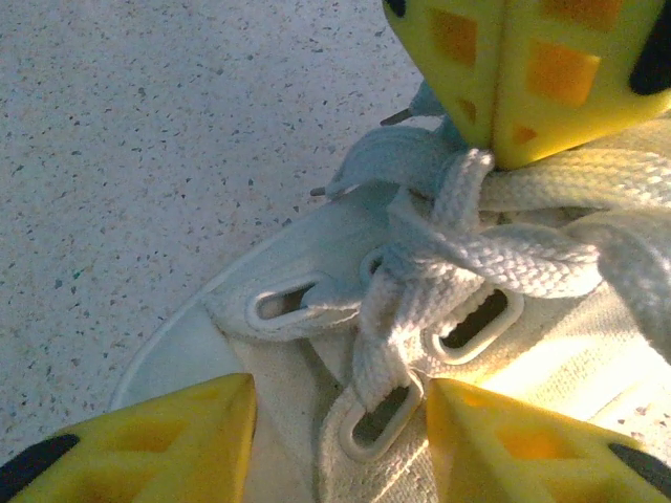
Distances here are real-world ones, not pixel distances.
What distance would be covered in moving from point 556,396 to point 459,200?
1.99 inches

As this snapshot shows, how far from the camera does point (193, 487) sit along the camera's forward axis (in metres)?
0.062

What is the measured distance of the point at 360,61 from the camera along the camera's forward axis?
20.1cm

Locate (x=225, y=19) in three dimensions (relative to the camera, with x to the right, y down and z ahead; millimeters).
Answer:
(-62, -132, 230)

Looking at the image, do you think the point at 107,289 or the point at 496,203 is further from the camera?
the point at 107,289

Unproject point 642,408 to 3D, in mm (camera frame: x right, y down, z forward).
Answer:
(95, 49, 125)

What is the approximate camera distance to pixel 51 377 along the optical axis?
162 mm

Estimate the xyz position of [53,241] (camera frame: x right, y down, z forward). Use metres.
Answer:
(-0.131, -0.004, 0.188)

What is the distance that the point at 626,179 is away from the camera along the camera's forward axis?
0.231 ft

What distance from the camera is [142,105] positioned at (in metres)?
0.214

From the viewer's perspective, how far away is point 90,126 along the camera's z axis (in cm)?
21.5

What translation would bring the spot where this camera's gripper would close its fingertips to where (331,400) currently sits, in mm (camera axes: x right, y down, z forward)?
(-2, 1, 2)

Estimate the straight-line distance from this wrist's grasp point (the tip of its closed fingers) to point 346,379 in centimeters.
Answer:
0.5

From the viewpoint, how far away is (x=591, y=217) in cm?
6.8

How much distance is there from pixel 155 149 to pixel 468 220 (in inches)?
6.89

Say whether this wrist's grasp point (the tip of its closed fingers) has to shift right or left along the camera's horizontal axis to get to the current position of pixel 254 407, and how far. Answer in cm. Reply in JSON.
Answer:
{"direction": "left", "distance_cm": 2.0}

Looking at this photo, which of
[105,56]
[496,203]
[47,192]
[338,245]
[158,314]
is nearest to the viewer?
[496,203]

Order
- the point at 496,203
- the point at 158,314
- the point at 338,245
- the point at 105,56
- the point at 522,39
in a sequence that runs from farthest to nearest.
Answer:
the point at 105,56 > the point at 158,314 > the point at 338,245 > the point at 496,203 > the point at 522,39

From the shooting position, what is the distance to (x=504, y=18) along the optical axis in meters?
0.060

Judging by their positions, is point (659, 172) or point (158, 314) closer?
point (659, 172)

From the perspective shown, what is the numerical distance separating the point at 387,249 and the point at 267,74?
15.6cm

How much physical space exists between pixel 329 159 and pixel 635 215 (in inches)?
5.16

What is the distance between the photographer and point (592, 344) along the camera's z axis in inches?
3.41

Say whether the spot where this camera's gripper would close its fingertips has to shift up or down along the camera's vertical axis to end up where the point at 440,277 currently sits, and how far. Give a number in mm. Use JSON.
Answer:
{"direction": "up", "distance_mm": 29}

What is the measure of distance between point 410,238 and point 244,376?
47mm

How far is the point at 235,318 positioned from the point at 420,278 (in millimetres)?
49
